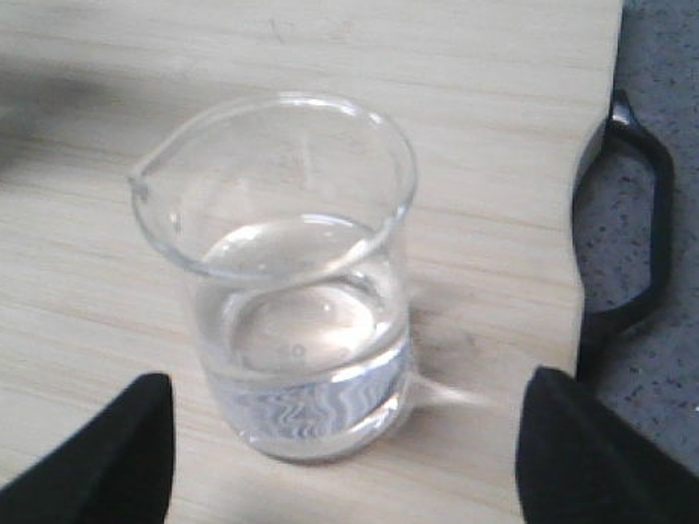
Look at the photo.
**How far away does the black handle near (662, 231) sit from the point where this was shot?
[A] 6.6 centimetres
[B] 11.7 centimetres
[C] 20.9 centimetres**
[C]

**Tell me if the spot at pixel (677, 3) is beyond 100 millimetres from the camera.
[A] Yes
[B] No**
[A]

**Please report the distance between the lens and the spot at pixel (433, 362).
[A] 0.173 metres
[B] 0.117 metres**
[A]

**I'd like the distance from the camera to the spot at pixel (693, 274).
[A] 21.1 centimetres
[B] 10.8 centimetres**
[A]

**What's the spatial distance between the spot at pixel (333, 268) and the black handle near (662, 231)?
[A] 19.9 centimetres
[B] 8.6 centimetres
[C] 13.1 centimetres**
[C]

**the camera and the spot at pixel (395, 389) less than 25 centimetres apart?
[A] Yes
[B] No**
[A]

